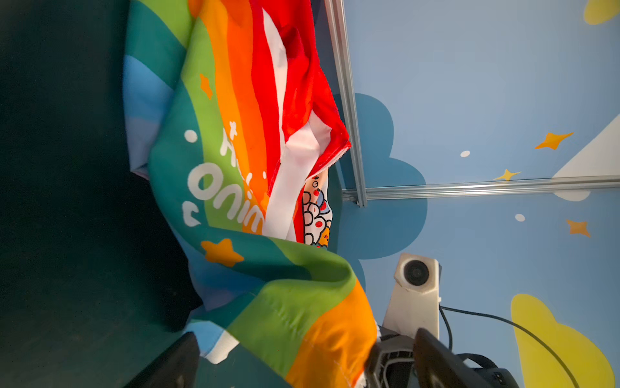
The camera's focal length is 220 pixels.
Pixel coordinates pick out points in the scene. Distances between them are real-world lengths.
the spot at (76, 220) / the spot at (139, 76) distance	86 millimetres
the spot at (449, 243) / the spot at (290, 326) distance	769 millimetres
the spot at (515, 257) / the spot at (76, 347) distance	913 millimetres
